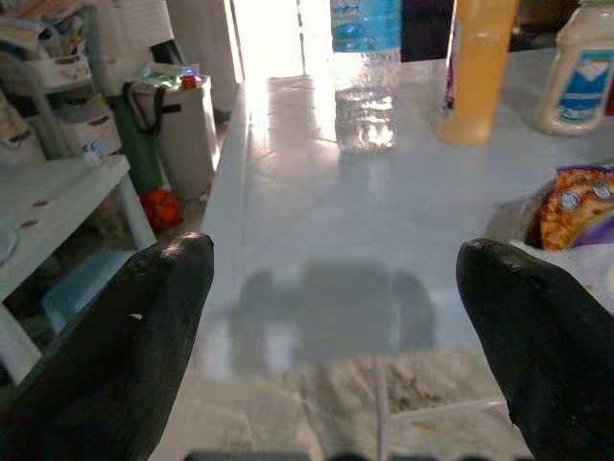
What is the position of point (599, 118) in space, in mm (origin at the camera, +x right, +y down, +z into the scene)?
(285, -109, 380)

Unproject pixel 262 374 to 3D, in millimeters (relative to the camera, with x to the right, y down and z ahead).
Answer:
(-24, 72, 192)

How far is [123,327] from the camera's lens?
0.200ft

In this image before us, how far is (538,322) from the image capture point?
0.220 feet

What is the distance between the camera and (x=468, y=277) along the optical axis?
0.312 ft

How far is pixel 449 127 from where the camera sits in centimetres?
37.9

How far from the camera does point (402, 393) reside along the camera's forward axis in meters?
0.948

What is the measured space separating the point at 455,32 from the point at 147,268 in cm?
36.2

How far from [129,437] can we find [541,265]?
0.264 feet

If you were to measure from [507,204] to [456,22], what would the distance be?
17.5 cm

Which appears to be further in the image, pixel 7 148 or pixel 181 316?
pixel 7 148

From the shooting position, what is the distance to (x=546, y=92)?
0.390m

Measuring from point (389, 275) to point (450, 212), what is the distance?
0.273 feet

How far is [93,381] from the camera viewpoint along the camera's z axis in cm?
5.5

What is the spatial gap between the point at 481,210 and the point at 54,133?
4.838 feet

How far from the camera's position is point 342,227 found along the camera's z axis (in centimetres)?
26.8

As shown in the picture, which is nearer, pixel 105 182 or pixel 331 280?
pixel 331 280

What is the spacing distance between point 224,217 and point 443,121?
23.8cm

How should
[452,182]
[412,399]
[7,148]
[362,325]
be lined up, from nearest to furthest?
[362,325]
[452,182]
[412,399]
[7,148]

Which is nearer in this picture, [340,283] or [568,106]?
[340,283]

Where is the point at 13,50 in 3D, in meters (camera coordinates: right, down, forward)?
(-0.922, -0.554, 1.195)

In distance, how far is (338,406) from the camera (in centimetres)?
90.9

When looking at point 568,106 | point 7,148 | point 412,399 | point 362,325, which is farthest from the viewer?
point 7,148
